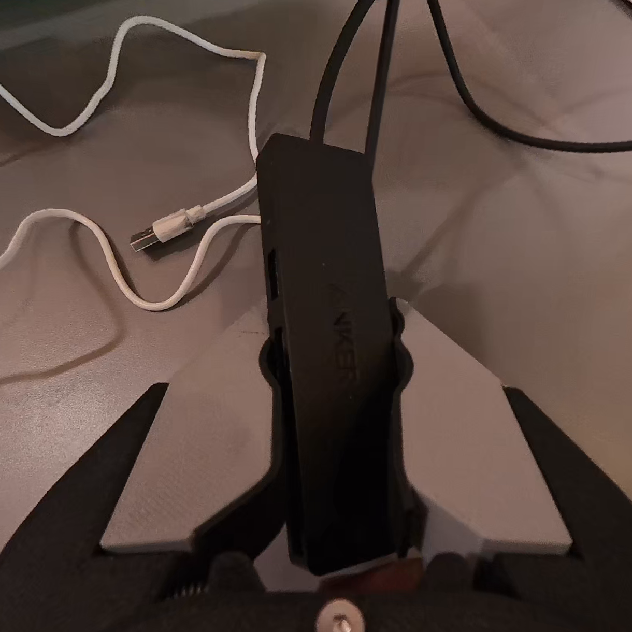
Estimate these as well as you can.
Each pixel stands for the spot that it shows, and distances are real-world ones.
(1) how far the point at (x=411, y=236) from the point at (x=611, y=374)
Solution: 0.101 m.
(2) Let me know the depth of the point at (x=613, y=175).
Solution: 0.196 m.
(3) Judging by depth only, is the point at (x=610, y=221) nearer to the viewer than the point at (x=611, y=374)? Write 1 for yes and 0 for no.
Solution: 0
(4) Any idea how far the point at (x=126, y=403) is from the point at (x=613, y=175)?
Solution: 0.245 m.
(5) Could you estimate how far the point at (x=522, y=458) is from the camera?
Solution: 0.073 m.
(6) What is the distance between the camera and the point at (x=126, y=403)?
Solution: 0.177 m.
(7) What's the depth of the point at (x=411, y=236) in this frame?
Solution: 0.194 m.
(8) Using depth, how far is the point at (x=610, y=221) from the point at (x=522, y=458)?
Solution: 0.165 m.
